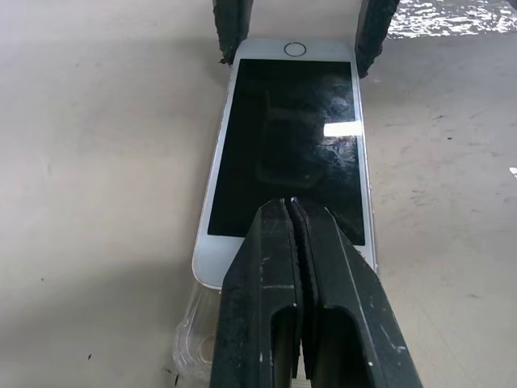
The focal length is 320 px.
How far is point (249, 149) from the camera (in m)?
0.119
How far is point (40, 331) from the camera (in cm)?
9.4
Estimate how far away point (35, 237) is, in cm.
11.3
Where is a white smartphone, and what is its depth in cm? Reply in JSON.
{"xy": [292, 137], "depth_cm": 12.0}
